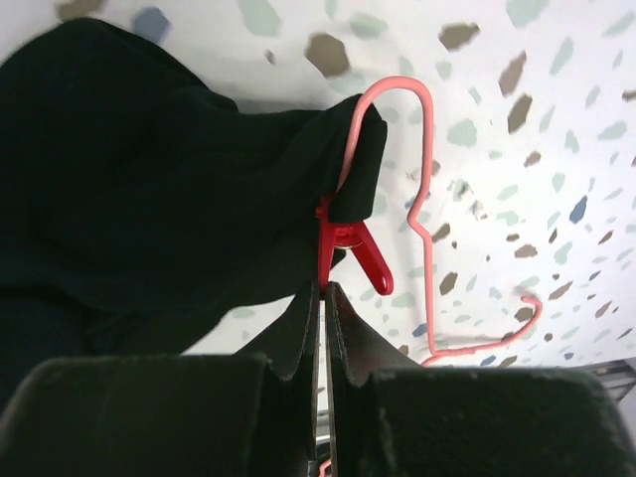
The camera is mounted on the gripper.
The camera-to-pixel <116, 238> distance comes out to 6.3 in.
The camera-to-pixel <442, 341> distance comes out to 12.5 in.
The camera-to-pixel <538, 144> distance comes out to 8.9 in.
